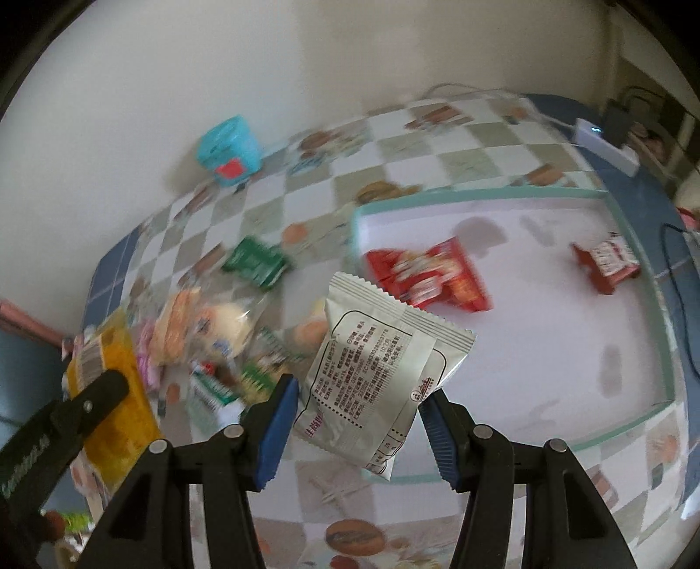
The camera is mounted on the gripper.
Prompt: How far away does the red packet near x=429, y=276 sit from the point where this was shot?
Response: 17.9 centimetres

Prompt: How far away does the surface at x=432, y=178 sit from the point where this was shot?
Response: 27.2 centimetres

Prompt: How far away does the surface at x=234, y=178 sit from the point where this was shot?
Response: 36.4 centimetres

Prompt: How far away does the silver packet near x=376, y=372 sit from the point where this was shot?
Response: 10.1 centimetres

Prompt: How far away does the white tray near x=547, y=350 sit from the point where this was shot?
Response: 17.8 centimetres

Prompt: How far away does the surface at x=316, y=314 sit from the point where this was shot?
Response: 20.9 centimetres

